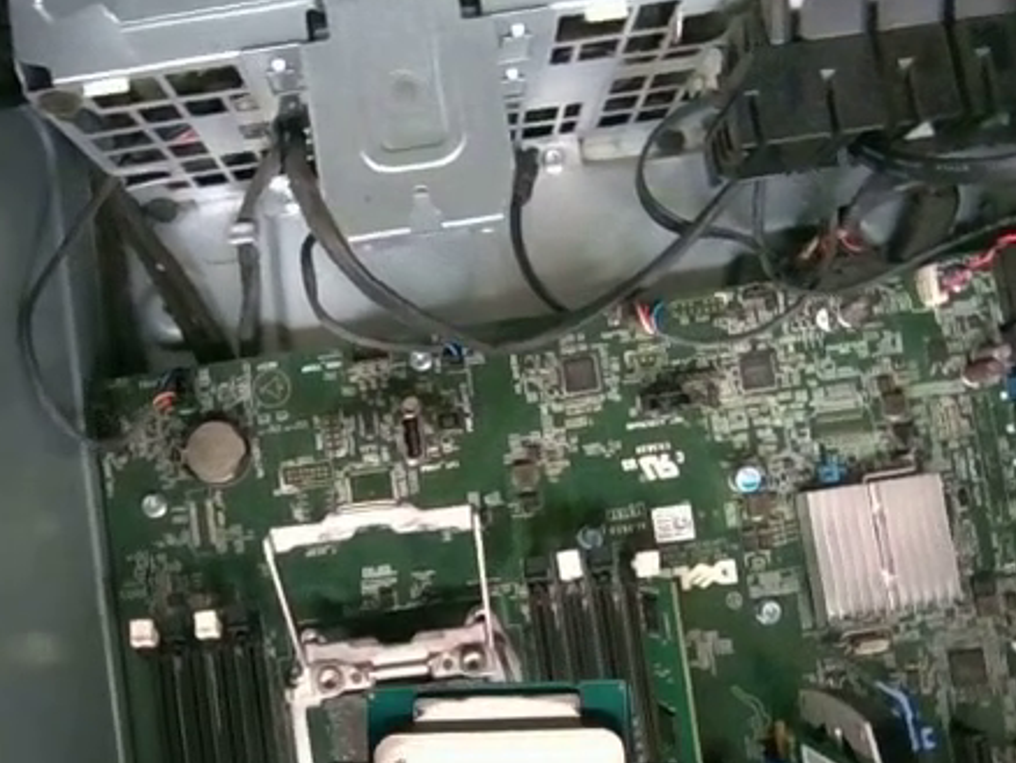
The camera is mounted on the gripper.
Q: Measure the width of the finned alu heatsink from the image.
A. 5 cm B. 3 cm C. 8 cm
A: A. 5 cm
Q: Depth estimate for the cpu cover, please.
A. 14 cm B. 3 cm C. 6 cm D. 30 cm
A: D. 30 cm
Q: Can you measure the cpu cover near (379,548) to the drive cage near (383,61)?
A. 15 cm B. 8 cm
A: A. 15 cm
